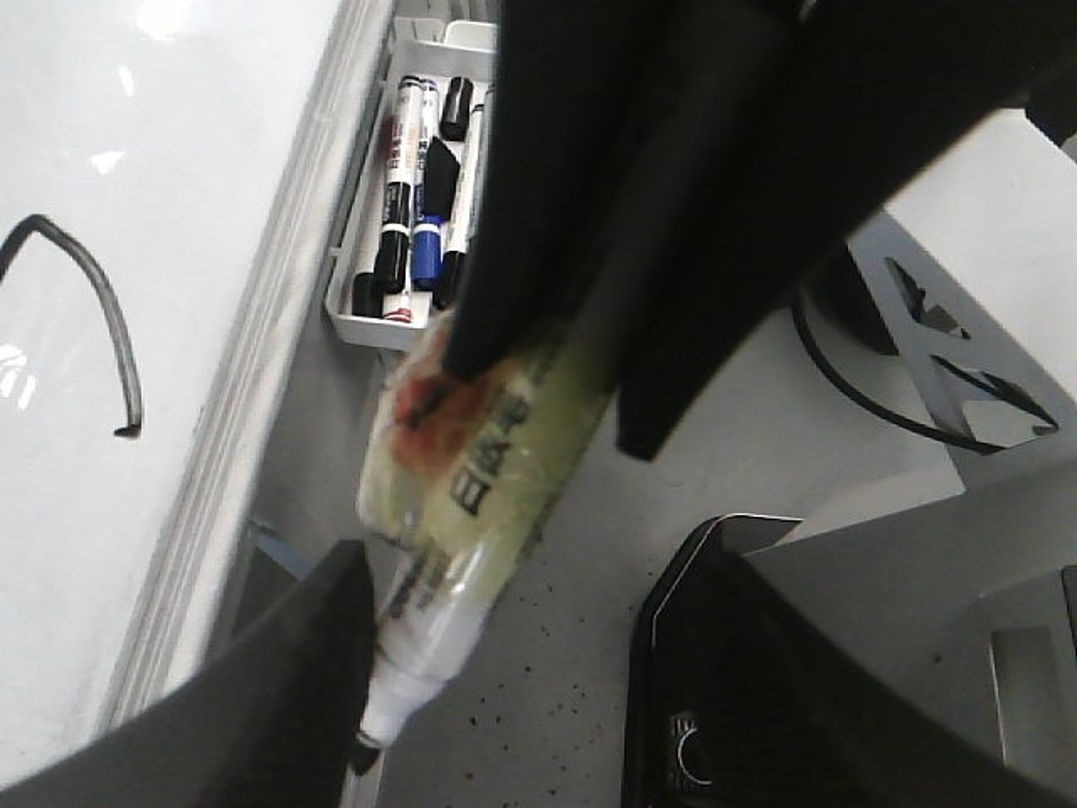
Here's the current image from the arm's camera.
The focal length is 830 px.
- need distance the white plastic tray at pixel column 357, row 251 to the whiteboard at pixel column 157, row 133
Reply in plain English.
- The distance from the white plastic tray at pixel column 357, row 251 to the whiteboard at pixel column 157, row 133 is 20.1 cm.
